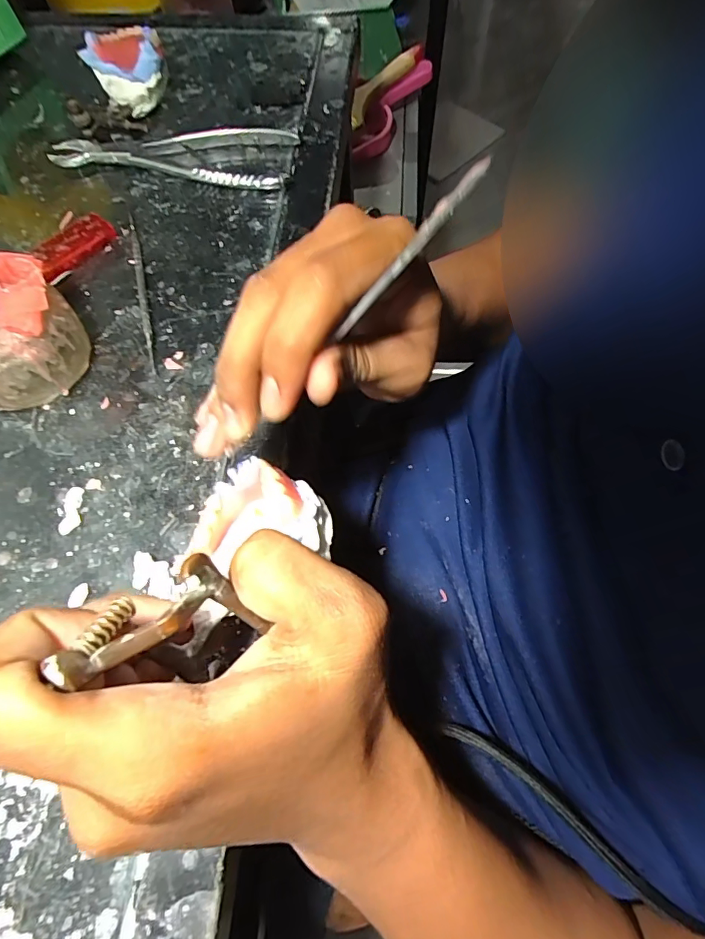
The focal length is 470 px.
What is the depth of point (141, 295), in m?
0.315
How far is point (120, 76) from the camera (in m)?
0.369
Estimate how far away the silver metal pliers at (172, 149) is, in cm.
37.6
